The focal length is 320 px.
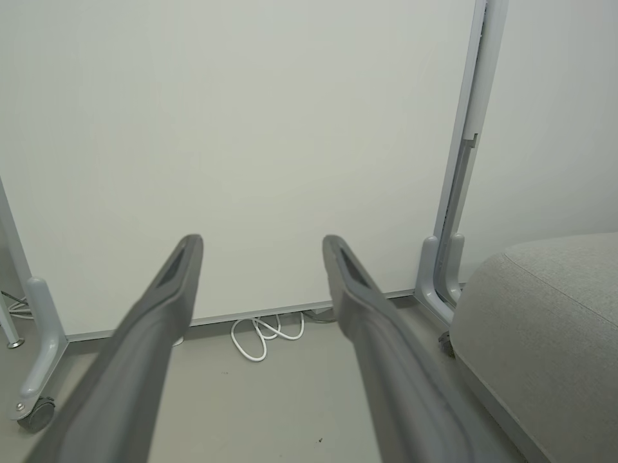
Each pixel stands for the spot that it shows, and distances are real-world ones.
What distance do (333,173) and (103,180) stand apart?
1.596 ft

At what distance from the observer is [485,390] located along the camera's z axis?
0.603 meters

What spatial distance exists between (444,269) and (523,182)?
0.992 feet

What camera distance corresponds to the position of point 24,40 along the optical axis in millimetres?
457

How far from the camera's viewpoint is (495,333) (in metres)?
0.568

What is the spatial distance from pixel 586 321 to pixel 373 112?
1.643 feet

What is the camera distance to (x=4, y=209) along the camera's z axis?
551 millimetres

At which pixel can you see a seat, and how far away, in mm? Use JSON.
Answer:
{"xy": [582, 315], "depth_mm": 450}

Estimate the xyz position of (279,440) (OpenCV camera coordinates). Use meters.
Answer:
(-0.056, 0.398, 0.598)

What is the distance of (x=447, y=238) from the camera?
0.896m

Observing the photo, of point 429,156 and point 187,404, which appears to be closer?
point 187,404

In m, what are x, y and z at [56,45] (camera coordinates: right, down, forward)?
(-0.434, -0.323, 0.476)

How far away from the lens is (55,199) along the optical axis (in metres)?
0.573

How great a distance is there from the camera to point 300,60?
602 millimetres

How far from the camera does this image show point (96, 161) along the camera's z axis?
0.569 meters

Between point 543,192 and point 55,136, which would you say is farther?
point 543,192

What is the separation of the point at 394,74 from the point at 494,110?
0.274 meters
